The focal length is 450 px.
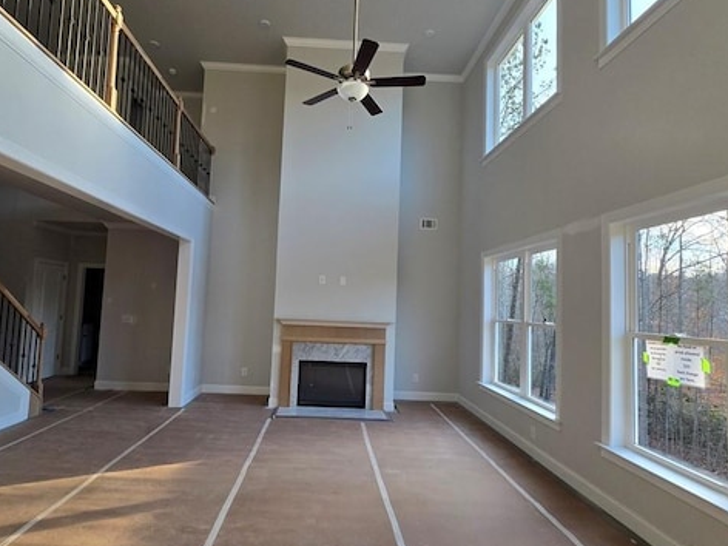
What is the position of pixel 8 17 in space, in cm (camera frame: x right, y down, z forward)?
(-204, -146, 241)

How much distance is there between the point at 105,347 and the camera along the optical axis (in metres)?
6.78

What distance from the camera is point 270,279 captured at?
7.03 meters

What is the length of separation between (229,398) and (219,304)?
4.75 ft

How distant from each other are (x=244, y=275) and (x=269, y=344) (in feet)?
3.82

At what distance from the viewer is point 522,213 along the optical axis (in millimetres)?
5094

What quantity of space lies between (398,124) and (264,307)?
3.45m

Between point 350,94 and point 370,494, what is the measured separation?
10.6 ft

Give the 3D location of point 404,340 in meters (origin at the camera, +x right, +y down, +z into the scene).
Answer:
(0.62, 1.07, 7.18)

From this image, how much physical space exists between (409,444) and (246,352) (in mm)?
3207

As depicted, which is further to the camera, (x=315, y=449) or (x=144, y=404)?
(x=144, y=404)

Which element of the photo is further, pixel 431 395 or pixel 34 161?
pixel 431 395

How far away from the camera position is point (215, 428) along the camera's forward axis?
16.4 feet

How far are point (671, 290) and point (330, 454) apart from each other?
3131 mm

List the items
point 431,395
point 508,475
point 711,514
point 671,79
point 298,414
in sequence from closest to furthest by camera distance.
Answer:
point 711,514 → point 671,79 → point 508,475 → point 298,414 → point 431,395

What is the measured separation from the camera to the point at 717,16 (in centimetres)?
261

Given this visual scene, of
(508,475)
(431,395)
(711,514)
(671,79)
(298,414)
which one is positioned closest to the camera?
(711,514)

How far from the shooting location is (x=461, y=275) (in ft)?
23.6

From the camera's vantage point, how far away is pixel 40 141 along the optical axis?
2758 mm

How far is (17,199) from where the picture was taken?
21.9 feet

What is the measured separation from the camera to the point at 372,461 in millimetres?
4224

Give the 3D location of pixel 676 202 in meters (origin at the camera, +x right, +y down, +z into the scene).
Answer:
(1.86, -0.42, 2.85)

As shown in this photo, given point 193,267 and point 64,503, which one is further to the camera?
point 193,267
